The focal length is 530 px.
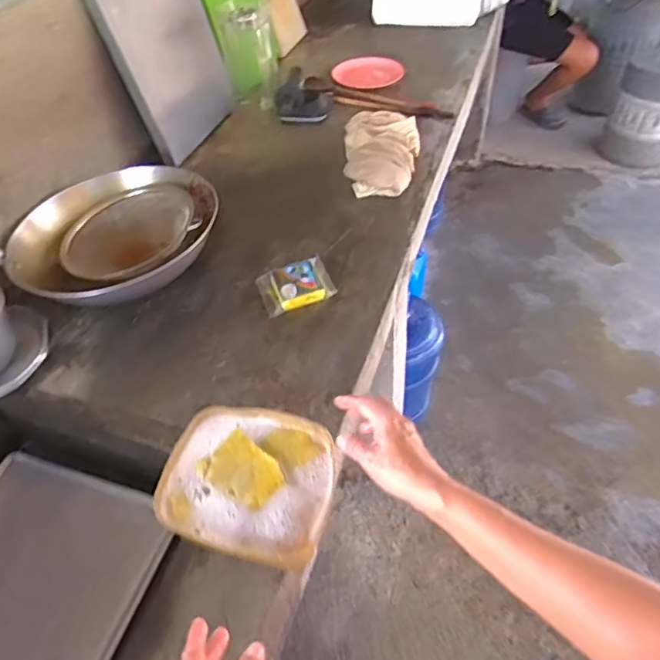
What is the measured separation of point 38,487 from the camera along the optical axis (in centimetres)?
77.2

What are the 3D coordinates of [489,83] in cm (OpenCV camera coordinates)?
(60.2, -93.4, 201.2)

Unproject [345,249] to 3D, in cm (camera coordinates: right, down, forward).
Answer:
(2.7, -14.8, 96.8)

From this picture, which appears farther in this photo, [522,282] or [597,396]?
[522,282]

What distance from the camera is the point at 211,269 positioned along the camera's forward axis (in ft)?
3.150

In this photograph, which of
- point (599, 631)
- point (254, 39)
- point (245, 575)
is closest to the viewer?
point (599, 631)

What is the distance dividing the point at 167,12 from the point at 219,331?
0.732 metres

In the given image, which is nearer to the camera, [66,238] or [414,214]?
[66,238]

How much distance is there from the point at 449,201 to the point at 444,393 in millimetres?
922

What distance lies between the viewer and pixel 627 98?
81.33 inches

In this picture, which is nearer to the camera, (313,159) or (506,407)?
(313,159)

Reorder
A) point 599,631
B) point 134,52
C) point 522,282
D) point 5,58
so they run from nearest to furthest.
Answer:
point 599,631, point 5,58, point 134,52, point 522,282

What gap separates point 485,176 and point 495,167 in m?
0.104

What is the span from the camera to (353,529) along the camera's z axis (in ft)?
4.293

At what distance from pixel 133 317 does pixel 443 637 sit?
0.956 metres

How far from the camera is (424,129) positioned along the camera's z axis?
1229mm

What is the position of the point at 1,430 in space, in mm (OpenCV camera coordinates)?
(-569, 173, 892)

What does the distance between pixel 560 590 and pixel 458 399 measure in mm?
1200

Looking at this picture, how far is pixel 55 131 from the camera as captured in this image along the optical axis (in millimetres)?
952

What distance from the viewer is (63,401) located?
2.559ft

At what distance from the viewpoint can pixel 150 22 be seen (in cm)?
104.4

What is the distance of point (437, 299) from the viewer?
1815 mm

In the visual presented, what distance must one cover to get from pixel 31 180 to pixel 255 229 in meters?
0.415
